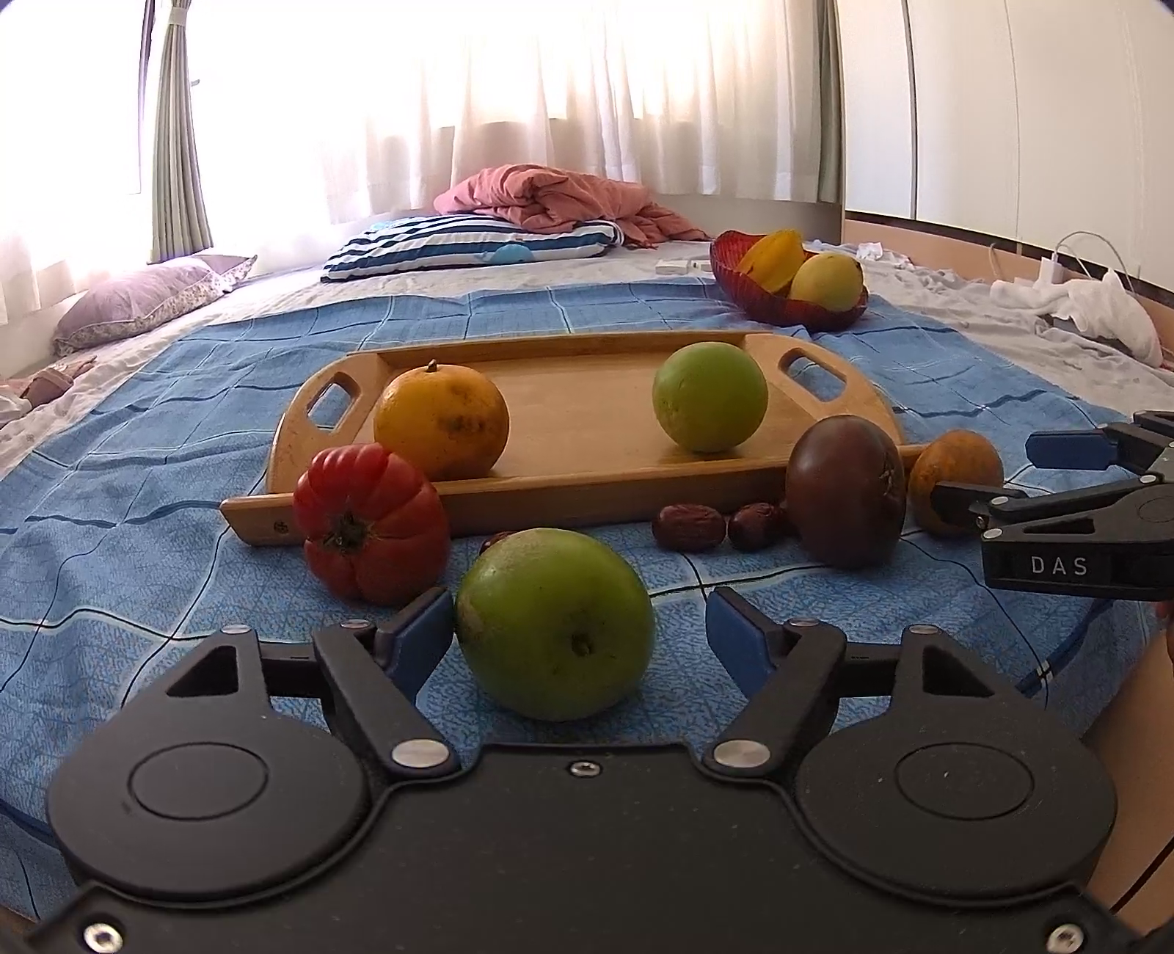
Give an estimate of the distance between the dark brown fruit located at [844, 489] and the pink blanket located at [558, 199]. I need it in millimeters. About 1152 mm
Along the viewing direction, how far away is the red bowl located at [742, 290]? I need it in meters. About 0.607 m
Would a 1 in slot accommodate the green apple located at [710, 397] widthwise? No
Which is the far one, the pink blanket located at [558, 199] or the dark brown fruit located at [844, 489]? The pink blanket
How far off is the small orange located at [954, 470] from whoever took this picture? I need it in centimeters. About 20.7 cm
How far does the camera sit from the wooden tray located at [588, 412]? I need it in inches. About 13.7 in
